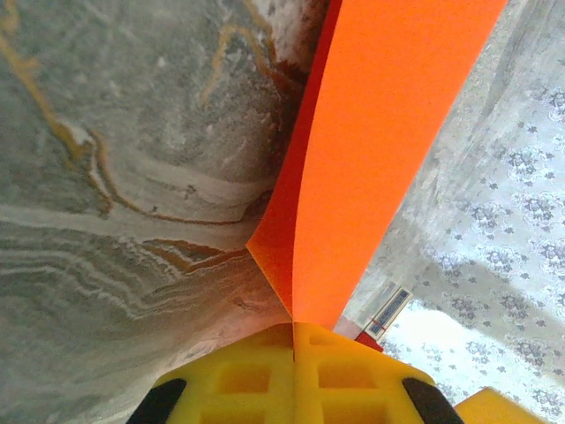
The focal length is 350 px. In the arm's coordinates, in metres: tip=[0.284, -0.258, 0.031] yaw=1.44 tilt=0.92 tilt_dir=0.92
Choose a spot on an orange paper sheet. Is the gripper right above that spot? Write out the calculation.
Orange paper sheet: at (393, 64)
Going straight down, the gripper lands at: (244, 301)
Gap right in the image ≈ 0.053 m
Gap up in the image ≈ 0.052 m
Image right, in the arm's axes = (cos(yaw), sin(yaw)) = (cos(1.44), sin(1.44)) = (0.130, 0.991)
Image up, in the arm's axes = (-sin(yaw), cos(yaw)) = (-0.991, 0.130)
Move = gap right · image right + gap up · image up = 0.053 · (0.130, 0.991) + 0.052 · (-0.991, 0.130) = (-0.045, 0.059) m
Target = tip + move = (0.284, -0.258) + (-0.045, 0.059) = (0.239, -0.199) m
Distance to move = √((-0.045)² + 0.059²) = 0.074 m
Lined up (within 0.02 m)? 0.074 ≥ 0.02, so no
